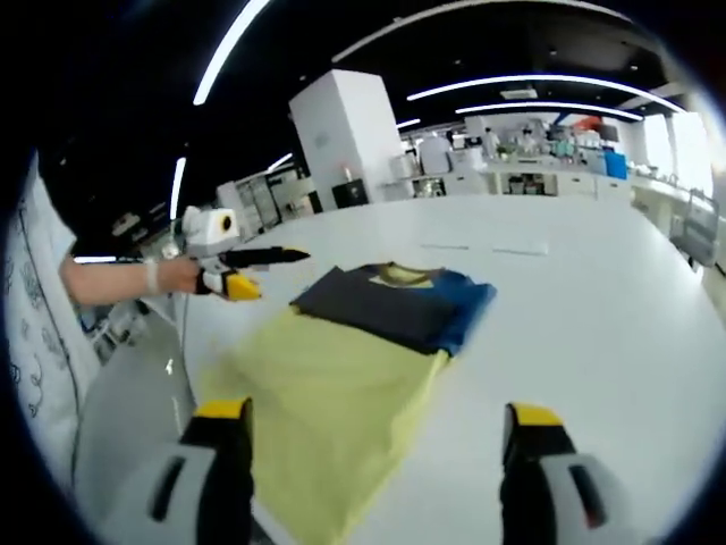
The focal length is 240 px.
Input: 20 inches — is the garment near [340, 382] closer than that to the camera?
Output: yes
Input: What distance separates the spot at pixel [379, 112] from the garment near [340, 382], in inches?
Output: 139.5
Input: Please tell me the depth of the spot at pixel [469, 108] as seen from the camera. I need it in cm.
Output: 483.0
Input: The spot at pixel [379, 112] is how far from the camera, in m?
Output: 2.640
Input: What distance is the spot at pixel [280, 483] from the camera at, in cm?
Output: 16.2
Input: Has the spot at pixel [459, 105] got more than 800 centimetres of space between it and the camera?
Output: no
